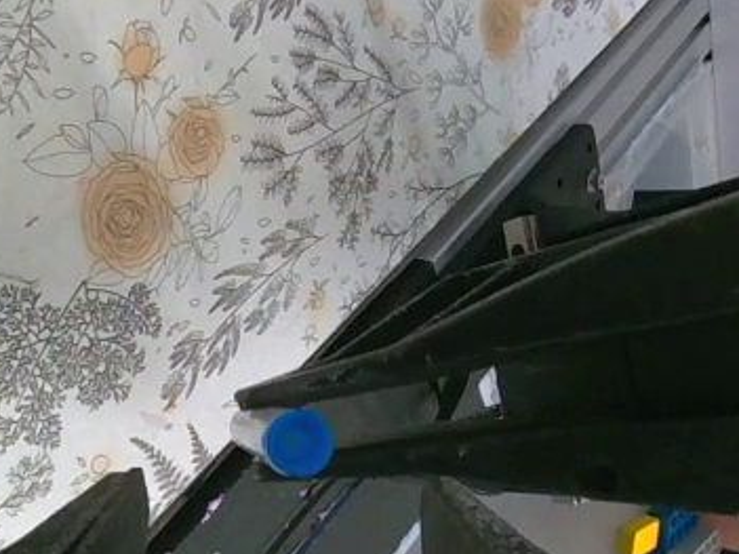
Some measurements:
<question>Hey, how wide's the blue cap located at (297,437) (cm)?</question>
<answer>About 1.4 cm.</answer>
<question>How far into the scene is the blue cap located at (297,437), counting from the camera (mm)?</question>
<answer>About 173 mm.</answer>
